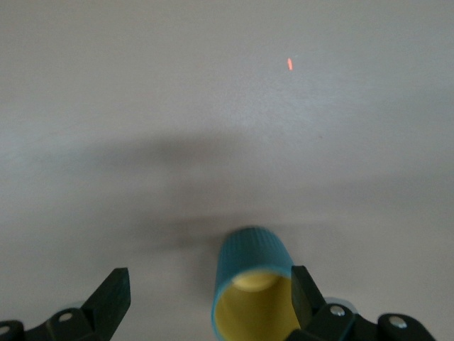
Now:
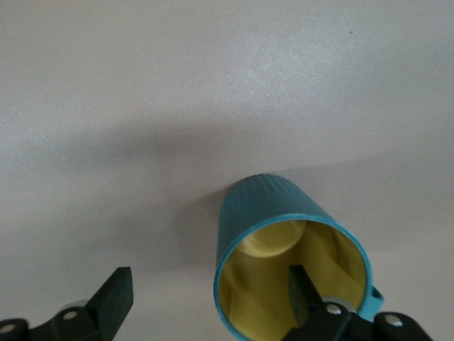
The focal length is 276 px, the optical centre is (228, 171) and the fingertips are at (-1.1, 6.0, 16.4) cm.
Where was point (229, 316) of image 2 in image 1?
[223, 334]
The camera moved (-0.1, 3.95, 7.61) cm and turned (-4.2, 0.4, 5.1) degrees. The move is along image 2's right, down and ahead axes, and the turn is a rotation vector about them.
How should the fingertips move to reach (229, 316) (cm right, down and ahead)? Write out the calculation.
Match in image 1: (223, 334)
Lens distortion: small
With the camera's turn undone = (223, 334) rotated by (4.2, -0.4, -5.1) degrees = (234, 308)
Shift in y = 308 - 316 = -8 px, too small to triangulate
Estimated depth ≈ 15.6 cm
Right of the camera = (x - centre x) · depth / focal length = (229 - 228) · 15.6 / 276 = 0.1 cm
Down from the camera = (y - centre y) · depth / focal length = (316 - 171) · 15.6 / 276 = 8.2 cm
Offset = (right, down, depth) - fingertips = (0.1, 8.2, 15.6) - (-1.1, 6.0, 16.4) = (1.2, 2.2, -0.8) cm
Between the fingers? no
